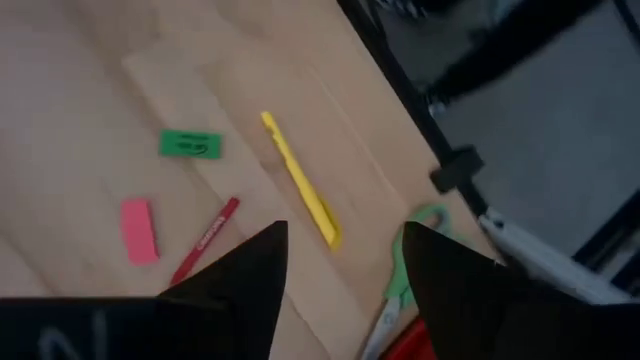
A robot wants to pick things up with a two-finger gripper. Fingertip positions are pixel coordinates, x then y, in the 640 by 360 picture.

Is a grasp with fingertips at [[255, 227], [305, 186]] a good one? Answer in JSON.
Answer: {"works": false, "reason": "finger_hits_object"}

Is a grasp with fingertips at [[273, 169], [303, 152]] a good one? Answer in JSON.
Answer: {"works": true}

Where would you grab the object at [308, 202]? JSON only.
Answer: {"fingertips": [[268, 194], [317, 150]]}

